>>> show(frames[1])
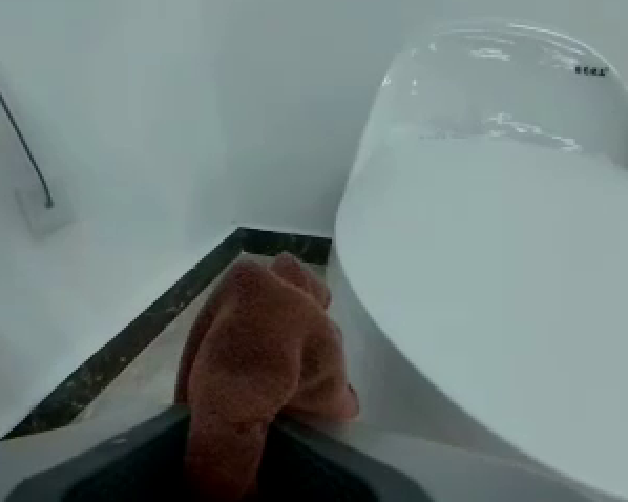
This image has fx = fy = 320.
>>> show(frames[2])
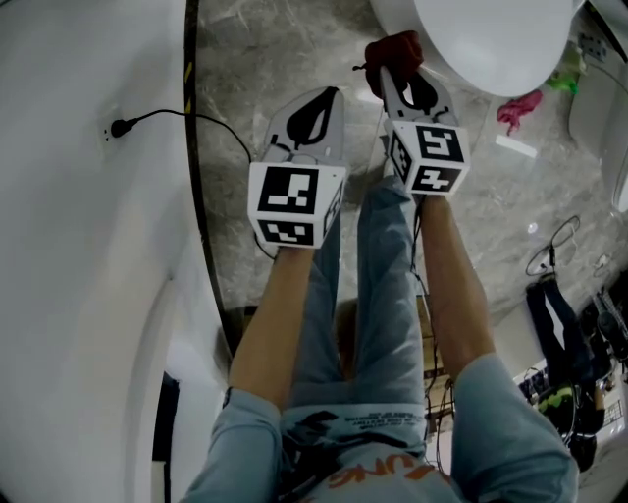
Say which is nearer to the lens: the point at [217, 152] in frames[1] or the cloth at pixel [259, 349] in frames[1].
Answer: cloth at pixel [259, 349] in frames[1]
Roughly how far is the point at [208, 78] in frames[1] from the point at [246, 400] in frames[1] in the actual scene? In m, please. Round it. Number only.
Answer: 0.92
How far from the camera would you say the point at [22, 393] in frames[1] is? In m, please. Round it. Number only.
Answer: 0.37
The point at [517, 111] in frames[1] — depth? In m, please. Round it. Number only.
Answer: 0.41
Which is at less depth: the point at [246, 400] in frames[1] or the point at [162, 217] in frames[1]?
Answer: point at [246, 400] in frames[1]
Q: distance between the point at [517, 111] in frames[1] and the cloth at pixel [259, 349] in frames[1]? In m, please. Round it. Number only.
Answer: 0.49
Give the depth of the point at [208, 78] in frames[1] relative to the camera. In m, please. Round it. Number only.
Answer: 0.79
